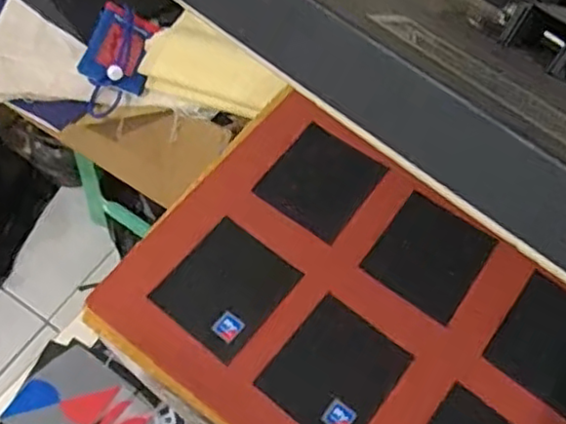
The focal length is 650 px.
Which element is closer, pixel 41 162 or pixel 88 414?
pixel 88 414

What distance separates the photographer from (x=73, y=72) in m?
0.782

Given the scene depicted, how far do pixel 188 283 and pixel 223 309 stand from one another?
0.037 meters

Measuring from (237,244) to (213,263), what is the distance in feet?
0.088

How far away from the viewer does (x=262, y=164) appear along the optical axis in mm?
600

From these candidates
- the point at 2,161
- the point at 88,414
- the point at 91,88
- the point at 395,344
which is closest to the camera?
the point at 395,344

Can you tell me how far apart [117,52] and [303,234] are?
367mm

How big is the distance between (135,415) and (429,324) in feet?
0.985

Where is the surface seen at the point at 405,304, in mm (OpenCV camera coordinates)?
(104, 79, 550)

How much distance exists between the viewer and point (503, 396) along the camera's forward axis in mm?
516

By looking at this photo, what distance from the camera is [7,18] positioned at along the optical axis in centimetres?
86.1

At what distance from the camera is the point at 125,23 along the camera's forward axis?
0.793 metres

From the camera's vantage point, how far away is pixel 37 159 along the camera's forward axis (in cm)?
138.4

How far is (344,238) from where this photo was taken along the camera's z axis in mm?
575

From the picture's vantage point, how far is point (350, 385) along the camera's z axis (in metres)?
0.516

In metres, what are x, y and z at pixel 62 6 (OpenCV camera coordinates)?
(-0.310, -0.291, 0.921)

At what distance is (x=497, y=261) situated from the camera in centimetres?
55.7

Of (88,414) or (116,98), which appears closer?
(88,414)

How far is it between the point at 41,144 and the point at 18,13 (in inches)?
20.95

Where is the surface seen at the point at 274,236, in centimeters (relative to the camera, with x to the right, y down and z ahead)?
(-0.7, 2.1, 57.2)

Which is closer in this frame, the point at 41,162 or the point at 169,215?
the point at 169,215

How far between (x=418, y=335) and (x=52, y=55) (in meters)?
0.575

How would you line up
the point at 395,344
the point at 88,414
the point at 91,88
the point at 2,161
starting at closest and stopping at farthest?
the point at 395,344 → the point at 88,414 → the point at 91,88 → the point at 2,161
